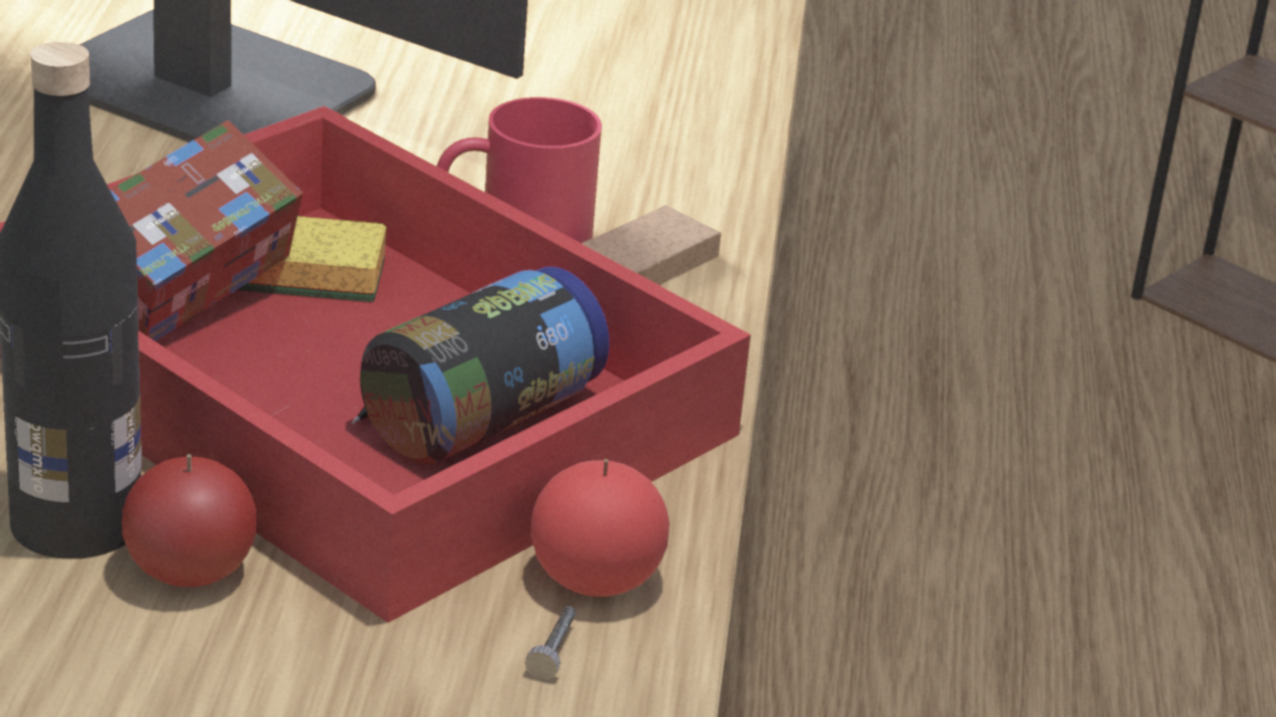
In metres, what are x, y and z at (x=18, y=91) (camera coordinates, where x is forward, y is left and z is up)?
(2.045, 0.469, 0.203)

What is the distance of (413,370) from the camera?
1.61m

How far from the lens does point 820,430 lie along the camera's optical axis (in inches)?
121.56

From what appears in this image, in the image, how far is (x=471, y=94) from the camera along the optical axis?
2.10m

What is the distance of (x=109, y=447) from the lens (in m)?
1.52

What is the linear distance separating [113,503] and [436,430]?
0.651ft

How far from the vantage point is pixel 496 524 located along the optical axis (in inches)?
61.37

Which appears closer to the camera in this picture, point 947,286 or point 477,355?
point 477,355

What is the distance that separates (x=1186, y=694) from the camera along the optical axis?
8.929ft

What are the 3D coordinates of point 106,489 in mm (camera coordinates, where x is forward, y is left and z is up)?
(1532, 302, -74)

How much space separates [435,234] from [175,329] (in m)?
0.19

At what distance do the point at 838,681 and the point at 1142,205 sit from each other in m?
1.18

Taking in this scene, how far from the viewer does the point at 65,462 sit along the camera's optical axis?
4.964ft

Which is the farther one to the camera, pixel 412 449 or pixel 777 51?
pixel 777 51

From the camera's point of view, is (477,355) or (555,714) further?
(477,355)

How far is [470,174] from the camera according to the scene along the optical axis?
1.99m

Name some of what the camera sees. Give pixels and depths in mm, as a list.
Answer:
- bottle (68,331): 1469 mm
- box (205,225): 1713 mm

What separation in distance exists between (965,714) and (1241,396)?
2.465 ft
